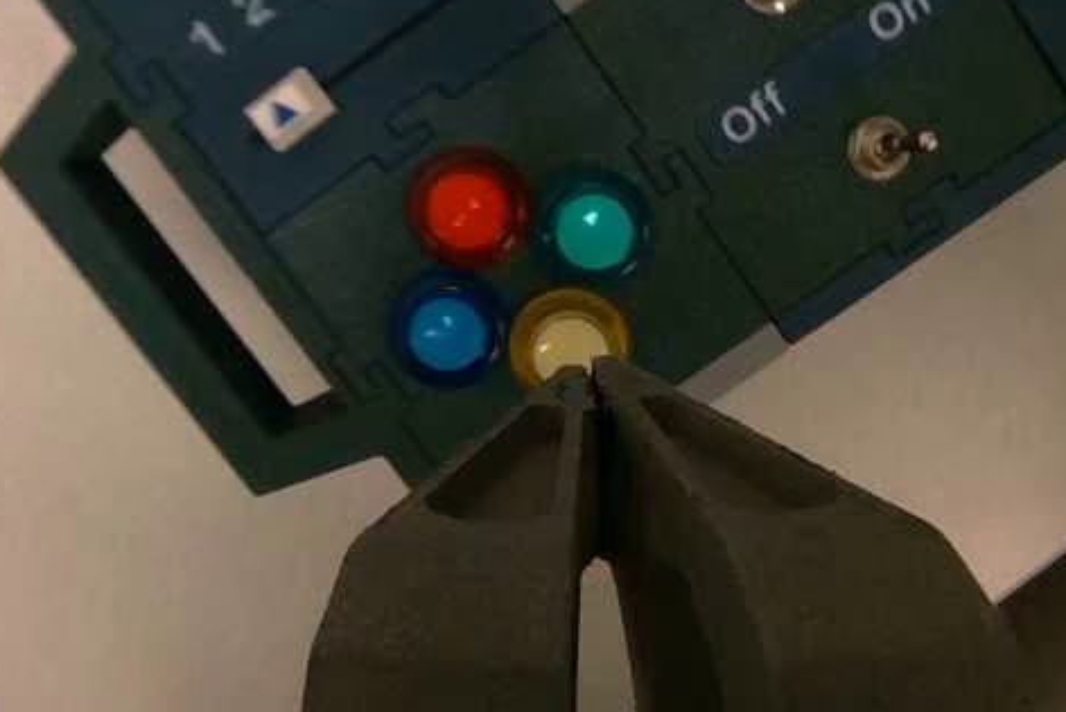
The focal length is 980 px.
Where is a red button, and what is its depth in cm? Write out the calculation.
Position in the image: (470, 197)
Edge pixels: (409, 207), (527, 207)
Apparent size = 527 - 409 = 118 px
Real size ≈ 3.1 cm
Depth = focal length × real size / apparent size = 980 × 3.1 / 118 = 25.7 cm
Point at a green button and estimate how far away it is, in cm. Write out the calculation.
Position in the image: (590, 220)
Edge pixels: (554, 231), (635, 231)
Apparent size = 635 - 554 = 81 px
Real size ≈ 2.1 cm
Depth = focal length × real size / apparent size = 980 × 2.1 / 81 = 25.4 cm
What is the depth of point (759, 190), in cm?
26.3
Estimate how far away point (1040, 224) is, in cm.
35.1
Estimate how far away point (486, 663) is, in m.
0.069
